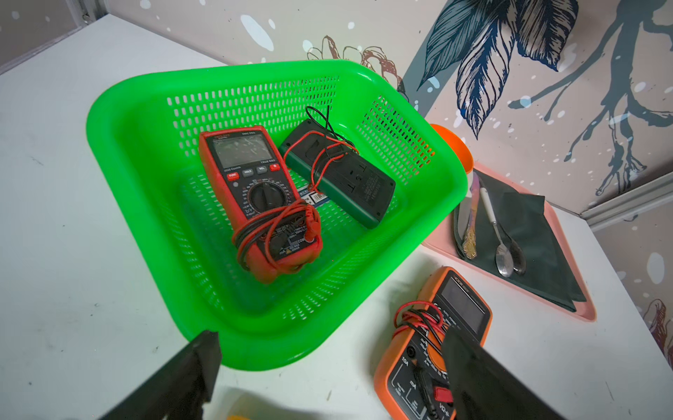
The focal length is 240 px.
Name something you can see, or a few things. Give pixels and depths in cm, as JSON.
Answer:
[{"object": "red meter", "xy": [260, 196], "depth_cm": 24.5}, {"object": "basket", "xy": [119, 153], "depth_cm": 17.5}]

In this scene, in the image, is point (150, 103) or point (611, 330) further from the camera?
point (611, 330)

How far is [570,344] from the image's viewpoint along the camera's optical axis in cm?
37.5

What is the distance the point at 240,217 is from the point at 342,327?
0.514 feet

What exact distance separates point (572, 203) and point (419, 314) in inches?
28.12

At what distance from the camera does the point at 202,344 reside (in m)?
0.083

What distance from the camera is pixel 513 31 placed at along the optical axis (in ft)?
1.305

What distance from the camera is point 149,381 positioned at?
0.066 metres

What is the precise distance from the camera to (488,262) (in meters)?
0.390

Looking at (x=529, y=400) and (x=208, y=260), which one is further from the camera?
(x=208, y=260)

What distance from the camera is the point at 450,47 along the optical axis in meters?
0.423

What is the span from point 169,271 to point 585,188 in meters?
0.909

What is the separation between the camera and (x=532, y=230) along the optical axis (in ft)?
1.553

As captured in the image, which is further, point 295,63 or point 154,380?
point 295,63

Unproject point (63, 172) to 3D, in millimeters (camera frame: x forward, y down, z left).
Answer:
(241, -31, 275)

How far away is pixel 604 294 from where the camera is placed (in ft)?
1.579

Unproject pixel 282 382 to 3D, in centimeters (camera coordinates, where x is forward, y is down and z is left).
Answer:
(21.9, 15.4, 4.6)

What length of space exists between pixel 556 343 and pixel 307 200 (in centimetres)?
43.6
